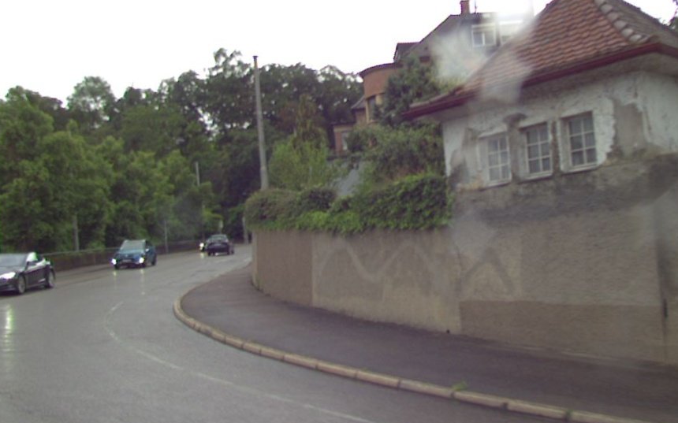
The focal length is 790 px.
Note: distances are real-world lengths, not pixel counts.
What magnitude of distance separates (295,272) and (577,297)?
8.23 m

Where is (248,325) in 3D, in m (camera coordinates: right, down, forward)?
(-1.79, 2.20, 15.45)

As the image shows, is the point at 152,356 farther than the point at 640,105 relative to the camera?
Yes

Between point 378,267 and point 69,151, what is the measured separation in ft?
107

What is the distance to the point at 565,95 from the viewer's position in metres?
11.7

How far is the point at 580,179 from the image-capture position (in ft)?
37.5

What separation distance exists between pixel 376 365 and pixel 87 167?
151ft

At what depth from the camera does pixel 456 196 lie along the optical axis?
13.2m

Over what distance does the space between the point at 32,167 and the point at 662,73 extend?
123 ft

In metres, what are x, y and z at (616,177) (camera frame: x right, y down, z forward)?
(3.84, -0.45, 11.03)

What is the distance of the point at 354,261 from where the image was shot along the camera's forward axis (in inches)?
625

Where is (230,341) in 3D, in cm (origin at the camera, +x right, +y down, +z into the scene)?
(-190, 221, 1366)

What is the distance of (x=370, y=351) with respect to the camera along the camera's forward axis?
476 inches

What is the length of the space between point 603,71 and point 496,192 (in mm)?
2439

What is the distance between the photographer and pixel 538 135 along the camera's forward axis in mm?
12198

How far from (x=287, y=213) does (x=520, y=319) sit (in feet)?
26.0

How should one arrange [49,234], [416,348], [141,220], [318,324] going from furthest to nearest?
[141,220] > [49,234] > [318,324] > [416,348]

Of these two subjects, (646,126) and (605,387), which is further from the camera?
(646,126)

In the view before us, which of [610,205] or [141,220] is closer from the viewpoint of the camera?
[610,205]

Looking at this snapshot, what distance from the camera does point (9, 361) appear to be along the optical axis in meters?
12.1

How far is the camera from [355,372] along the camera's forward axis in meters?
10.5

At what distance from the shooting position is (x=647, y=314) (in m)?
10.7

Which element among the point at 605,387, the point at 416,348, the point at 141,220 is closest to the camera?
the point at 605,387
